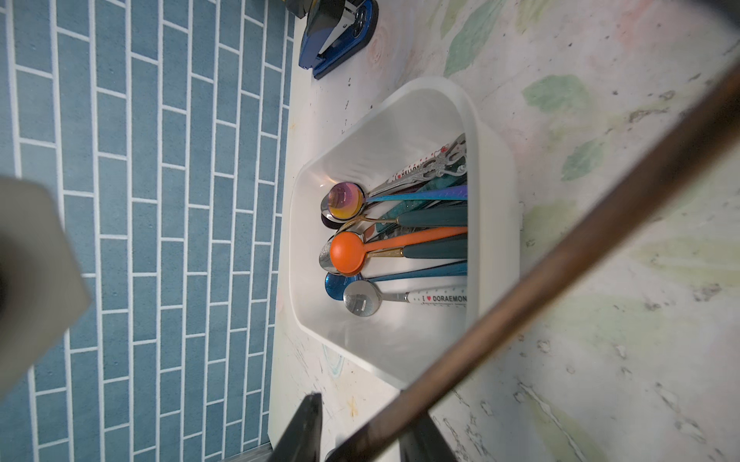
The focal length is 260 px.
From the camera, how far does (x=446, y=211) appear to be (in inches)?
7.03

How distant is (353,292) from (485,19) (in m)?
0.23

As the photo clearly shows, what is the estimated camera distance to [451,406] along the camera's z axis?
0.20 meters

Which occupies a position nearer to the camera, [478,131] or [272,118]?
[478,131]

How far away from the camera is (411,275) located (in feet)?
0.74

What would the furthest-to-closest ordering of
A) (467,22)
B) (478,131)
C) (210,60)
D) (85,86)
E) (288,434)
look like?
(210,60) > (85,86) > (467,22) > (478,131) > (288,434)

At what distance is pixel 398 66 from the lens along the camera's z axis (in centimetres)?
25.3

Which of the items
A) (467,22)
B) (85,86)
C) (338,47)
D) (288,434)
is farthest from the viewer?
(85,86)

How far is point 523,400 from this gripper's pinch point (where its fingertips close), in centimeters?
11.9

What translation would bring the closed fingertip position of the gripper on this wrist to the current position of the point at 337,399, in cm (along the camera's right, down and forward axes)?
(-3.2, 13.7, 24.0)

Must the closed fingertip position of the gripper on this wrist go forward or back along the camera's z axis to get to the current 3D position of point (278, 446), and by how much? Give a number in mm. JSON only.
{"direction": "back", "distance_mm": 29}

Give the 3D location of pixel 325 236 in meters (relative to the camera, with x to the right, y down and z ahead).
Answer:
(-0.048, -0.009, 0.331)

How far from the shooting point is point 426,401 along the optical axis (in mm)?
80

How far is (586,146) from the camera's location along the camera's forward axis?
13.2 centimetres

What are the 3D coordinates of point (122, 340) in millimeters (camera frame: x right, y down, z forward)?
(-435, 161, 469)

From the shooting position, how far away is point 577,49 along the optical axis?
13.7cm

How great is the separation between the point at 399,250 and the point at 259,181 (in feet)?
1.39

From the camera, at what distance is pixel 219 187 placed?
1.661 ft

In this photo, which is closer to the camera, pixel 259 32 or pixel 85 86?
pixel 85 86

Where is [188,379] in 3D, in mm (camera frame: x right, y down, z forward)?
(-360, 260, 536)

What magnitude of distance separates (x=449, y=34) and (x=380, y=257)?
0.19m

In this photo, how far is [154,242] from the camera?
46.9 centimetres

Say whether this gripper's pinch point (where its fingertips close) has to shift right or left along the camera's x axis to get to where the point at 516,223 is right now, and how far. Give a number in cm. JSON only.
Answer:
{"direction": "right", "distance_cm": 8.7}

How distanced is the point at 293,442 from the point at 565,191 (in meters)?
0.16

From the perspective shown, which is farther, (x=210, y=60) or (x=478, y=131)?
(x=210, y=60)

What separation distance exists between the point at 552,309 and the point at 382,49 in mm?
276

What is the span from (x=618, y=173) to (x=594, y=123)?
27 mm
